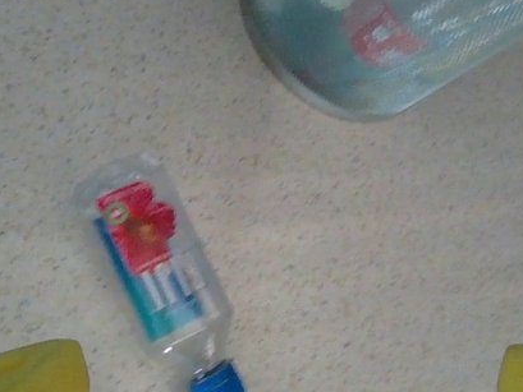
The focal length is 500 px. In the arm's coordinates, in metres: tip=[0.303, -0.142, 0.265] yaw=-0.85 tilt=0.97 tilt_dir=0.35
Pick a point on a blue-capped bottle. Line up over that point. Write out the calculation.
Blue-capped bottle: pixel (159, 277)
Where the gripper would land: (99, 388)
Gap right in the picture ≈ 0.017 m
Gap up in the picture ≈ 0.059 m
Picture right, in the arm's axes = (cos(yaw), sin(yaw)) = (cos(-0.85), sin(-0.85)) = (0.660, -0.751)
Picture up, in the arm's axes = (-sin(yaw), cos(yaw)) = (0.751, 0.660)
Move = gap right · picture right + gap up · picture up = 0.017 · (0.660, -0.751) + 0.059 · (0.751, 0.660) = (0.056, 0.026) m
New position = tip + move = (0.303, -0.142) + (0.056, 0.026) = (0.359, -0.116) m
Length of the move = √(0.056² + 0.026²) = 0.062 m
Lined up before moving (within 0.02 m)? 0.062 ≥ 0.02, so no
